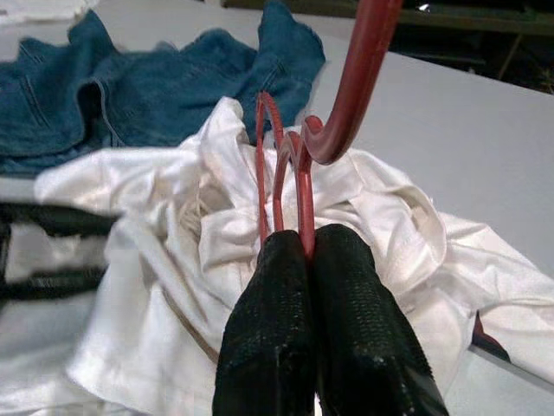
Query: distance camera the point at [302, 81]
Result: It's roughly 18.0 inches from the lens.
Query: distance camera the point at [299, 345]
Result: It's roughly 2.2 inches from the lens.
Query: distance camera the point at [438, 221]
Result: It's roughly 9.6 inches from the lens.
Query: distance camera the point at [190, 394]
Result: It's roughly 6.5 inches from the lens.
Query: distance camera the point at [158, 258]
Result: It's roughly 7.9 inches from the lens.
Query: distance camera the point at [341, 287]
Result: It's roughly 2.6 inches from the lens.
